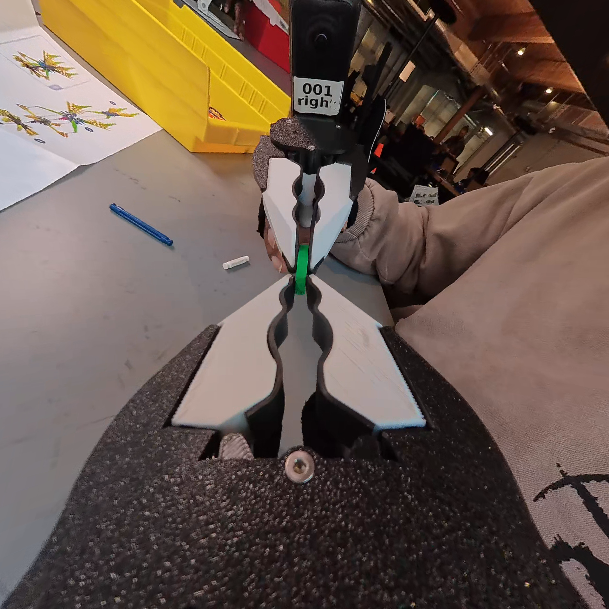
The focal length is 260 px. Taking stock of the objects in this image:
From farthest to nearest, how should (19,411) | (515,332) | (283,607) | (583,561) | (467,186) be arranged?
(467,186) > (515,332) > (583,561) > (19,411) > (283,607)

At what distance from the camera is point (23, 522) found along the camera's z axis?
0.101 m

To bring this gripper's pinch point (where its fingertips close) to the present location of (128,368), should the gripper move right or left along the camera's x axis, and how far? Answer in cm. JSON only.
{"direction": "left", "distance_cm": 10.6}

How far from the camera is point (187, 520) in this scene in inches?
1.76

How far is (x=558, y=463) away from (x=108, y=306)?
1.041 ft

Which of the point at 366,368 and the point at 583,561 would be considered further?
the point at 583,561

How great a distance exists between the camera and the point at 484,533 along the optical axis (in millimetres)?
43

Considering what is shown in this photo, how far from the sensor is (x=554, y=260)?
0.808 feet

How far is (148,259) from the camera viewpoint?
20.9 cm

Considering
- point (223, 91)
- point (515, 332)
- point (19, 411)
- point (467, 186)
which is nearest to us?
point (19, 411)

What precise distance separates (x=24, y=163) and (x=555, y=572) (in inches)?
13.47

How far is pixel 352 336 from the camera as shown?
9.2 centimetres

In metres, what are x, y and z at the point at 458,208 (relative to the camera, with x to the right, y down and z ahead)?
(0.226, -0.141, 0.374)

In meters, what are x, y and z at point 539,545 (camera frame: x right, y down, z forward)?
(0.042, 0.043, 0.046)

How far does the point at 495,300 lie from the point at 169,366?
0.301 m

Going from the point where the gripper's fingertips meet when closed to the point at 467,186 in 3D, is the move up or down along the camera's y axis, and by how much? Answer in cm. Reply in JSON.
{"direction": "up", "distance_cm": 186.4}

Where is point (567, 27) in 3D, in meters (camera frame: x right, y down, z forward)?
(3.099, -3.263, 3.006)

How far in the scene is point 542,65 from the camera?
4495 mm

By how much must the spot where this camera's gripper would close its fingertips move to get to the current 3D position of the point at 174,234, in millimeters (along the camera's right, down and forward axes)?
(-123, -52, 89)

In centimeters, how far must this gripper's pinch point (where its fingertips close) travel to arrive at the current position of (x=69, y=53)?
48.0

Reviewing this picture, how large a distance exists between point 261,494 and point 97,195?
275 mm

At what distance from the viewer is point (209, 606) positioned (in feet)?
0.120

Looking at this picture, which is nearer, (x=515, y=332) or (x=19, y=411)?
(x=19, y=411)

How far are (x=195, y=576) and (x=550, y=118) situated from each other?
7550mm

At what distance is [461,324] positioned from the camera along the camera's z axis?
273 mm

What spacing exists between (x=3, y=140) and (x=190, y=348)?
27.3 centimetres

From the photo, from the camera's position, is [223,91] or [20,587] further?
[223,91]
